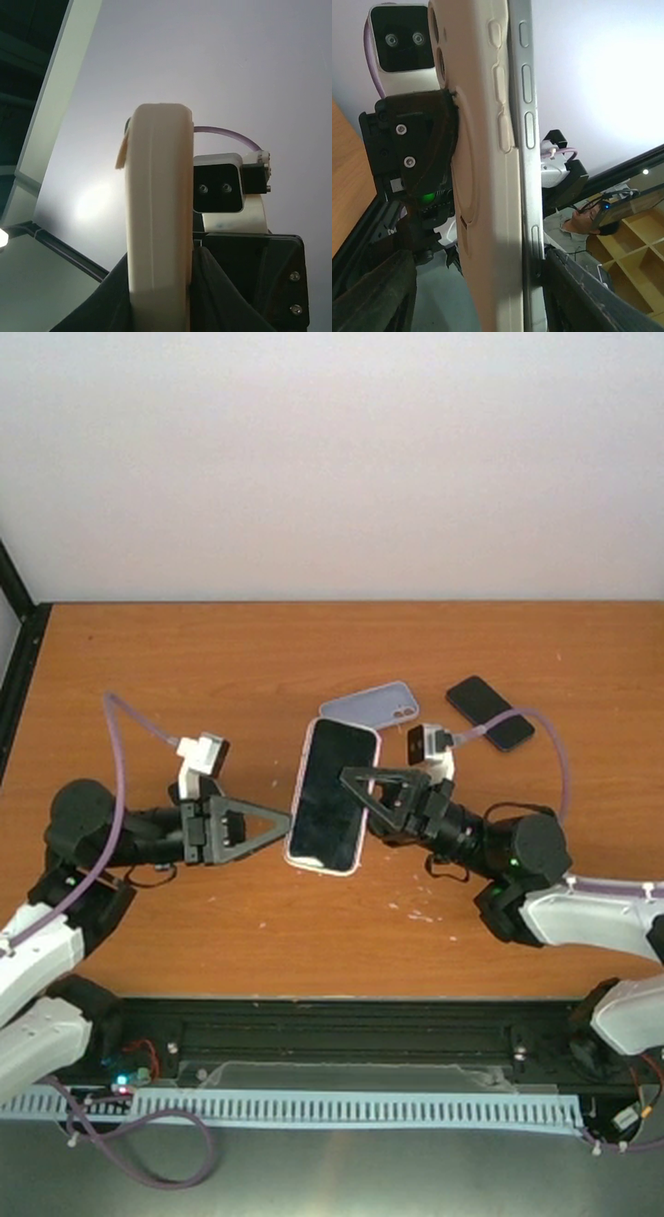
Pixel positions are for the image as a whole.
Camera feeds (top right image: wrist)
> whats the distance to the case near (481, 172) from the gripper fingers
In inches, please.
1.3
